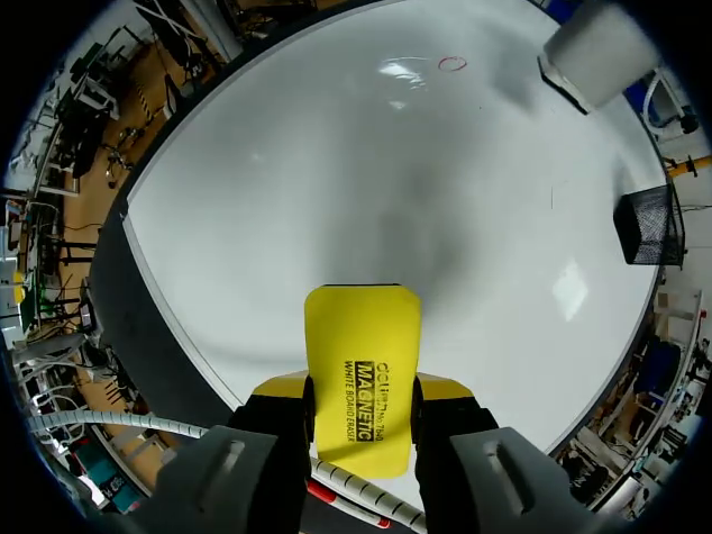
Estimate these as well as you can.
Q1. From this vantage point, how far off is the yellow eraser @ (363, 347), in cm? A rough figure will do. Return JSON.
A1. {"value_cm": 9}

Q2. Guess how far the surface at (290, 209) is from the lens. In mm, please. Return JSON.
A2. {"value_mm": 166}

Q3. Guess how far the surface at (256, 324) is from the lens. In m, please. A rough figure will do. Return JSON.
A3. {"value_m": 0.17}

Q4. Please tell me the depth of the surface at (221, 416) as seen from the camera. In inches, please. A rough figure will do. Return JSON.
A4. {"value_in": 7}

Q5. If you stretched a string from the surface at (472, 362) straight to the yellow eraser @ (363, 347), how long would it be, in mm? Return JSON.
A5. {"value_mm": 120}

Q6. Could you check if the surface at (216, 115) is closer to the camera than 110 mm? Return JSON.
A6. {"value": false}

